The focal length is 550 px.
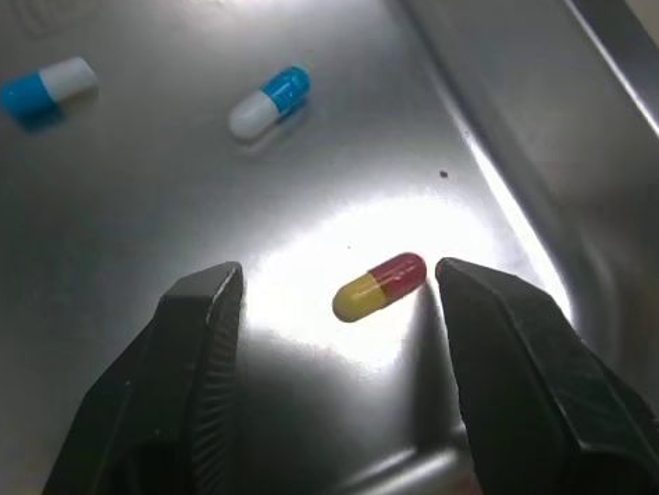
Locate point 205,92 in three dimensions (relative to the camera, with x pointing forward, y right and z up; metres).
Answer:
(0.115, -0.027, 0.033)

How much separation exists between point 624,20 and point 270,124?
0.068 metres

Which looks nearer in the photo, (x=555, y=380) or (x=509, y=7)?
(x=555, y=380)

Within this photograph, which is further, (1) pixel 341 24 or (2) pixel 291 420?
(1) pixel 341 24

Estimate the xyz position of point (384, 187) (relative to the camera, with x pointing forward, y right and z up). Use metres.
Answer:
(0.112, 0.011, 0.012)

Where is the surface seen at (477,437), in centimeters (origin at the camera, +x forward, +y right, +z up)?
(8.1, 2.1, -2.7)

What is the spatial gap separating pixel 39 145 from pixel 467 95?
0.091 meters

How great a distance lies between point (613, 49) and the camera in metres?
0.100

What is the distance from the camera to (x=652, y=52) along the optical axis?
9.7 cm

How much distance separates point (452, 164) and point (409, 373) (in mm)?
43

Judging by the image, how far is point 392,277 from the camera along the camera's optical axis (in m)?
0.105

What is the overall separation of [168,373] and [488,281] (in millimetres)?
47

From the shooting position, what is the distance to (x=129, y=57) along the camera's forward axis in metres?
0.117

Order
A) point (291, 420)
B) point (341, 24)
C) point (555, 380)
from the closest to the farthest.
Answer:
point (555, 380) → point (291, 420) → point (341, 24)

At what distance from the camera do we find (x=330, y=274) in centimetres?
10.8

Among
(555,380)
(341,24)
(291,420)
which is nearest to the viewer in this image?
(555,380)

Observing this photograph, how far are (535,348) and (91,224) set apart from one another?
84 millimetres

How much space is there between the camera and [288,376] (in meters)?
0.102

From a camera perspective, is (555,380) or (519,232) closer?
(555,380)

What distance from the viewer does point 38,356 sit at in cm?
10.0

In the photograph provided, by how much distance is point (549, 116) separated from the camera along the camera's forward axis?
4.23 inches

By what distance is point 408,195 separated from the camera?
4.41 inches

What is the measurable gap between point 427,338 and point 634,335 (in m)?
0.035
